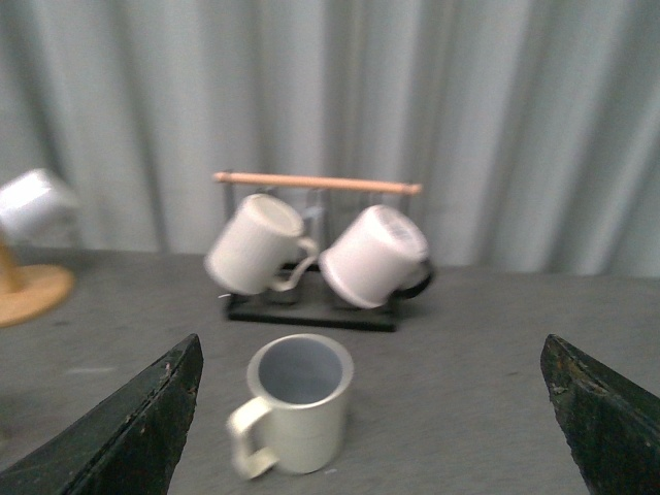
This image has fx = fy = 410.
* **point 589,113 camera distance:** 0.56 m.
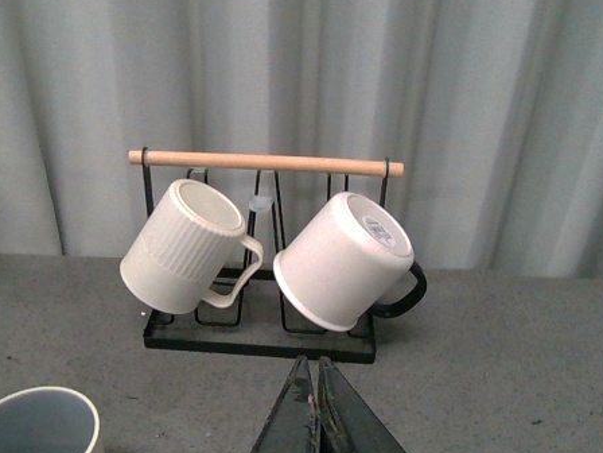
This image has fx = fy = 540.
* **point 303,103 camera distance:** 0.62 m.
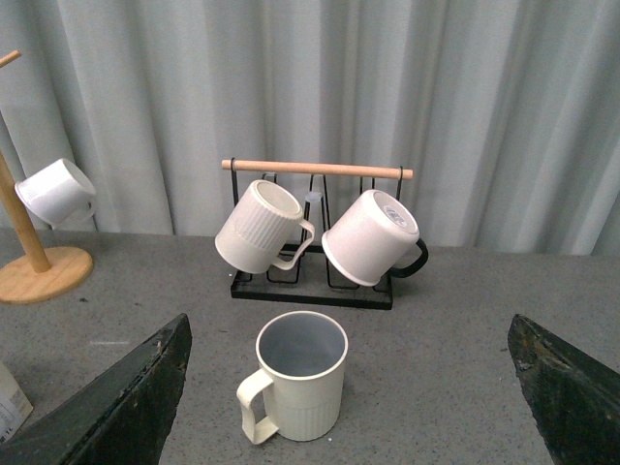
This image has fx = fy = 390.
* **point 386,443 camera distance:** 0.36 m.
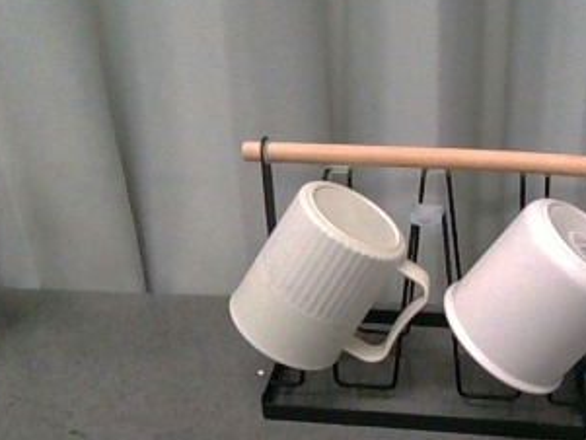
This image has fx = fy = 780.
* **point 45,330 camera distance:** 0.67 m.
